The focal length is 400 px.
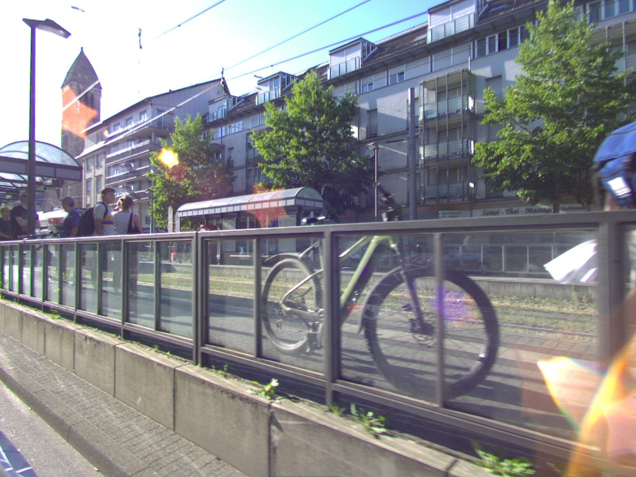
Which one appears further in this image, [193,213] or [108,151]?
[108,151]

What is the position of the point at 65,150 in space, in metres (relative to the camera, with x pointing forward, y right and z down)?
(9.05, -5.88, -1.98)

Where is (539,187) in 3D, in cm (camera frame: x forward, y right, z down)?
(2018, 1108, -246)

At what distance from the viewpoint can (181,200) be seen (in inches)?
1447

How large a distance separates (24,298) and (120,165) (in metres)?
52.7

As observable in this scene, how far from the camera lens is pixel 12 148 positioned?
9.31 metres

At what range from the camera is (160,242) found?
127 inches

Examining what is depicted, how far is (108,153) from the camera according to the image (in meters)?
54.9

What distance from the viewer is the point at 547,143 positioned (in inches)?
749

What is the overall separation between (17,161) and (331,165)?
23416mm

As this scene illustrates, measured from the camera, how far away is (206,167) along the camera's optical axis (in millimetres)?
38725

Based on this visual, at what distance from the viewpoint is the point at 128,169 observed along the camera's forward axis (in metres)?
51.2

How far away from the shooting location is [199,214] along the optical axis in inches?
742

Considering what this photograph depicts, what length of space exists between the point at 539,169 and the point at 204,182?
2962cm

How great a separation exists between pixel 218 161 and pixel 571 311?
35.6 m

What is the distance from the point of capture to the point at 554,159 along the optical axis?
2022 cm

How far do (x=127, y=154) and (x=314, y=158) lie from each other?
31519 millimetres

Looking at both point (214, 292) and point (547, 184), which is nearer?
point (214, 292)

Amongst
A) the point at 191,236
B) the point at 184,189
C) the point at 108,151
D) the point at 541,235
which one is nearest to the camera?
the point at 191,236

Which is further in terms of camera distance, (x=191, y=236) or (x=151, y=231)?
(x=151, y=231)

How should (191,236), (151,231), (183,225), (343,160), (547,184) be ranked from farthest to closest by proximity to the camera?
(343,160) > (547,184) > (151,231) > (183,225) > (191,236)

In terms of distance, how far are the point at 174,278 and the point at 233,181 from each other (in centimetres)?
2483

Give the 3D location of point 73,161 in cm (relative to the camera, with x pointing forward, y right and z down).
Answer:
(920, -577, -178)
